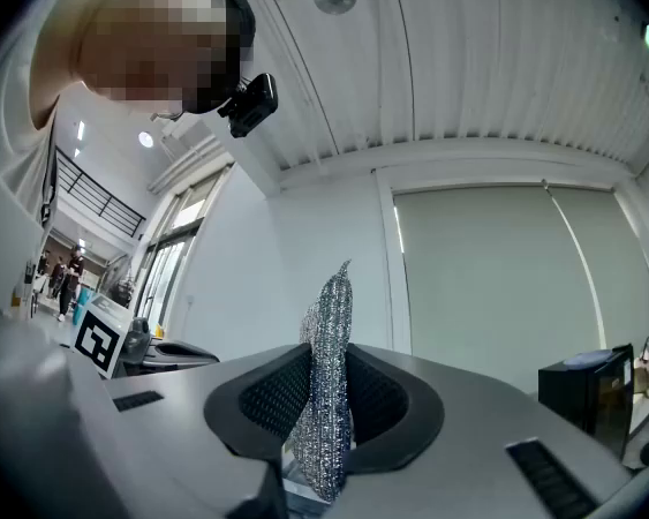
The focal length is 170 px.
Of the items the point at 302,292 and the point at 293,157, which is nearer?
the point at 302,292

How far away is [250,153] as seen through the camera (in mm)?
1249

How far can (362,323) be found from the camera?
37.60 inches

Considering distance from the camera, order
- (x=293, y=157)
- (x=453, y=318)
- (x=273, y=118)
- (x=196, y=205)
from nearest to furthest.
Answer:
(x=453, y=318), (x=273, y=118), (x=293, y=157), (x=196, y=205)

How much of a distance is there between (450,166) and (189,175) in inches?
210.75

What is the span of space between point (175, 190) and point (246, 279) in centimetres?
497.2

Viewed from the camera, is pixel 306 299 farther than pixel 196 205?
No

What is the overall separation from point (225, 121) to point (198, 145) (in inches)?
134.33

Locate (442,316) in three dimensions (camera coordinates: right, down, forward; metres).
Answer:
(0.725, 0.361, 0.928)

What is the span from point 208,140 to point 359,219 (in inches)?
158.54

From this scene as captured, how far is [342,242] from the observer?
122.2 centimetres

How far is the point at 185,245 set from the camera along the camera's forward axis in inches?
102.12

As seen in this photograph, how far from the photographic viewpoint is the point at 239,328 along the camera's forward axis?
1.224 meters

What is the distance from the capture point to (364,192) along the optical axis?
4.418ft

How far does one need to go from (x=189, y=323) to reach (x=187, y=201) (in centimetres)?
375.1

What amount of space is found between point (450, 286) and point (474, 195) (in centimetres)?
85.7

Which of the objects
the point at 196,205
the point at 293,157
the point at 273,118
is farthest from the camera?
the point at 196,205

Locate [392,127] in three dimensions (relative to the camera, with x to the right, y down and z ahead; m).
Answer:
(0.555, -1.100, 1.175)

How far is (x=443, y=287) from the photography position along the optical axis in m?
0.990

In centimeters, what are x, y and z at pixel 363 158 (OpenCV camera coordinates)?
(33.3, -87.6, 135.9)

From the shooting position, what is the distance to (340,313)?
3.69 inches

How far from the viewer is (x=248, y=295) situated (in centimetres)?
131.9

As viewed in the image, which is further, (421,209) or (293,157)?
(293,157)
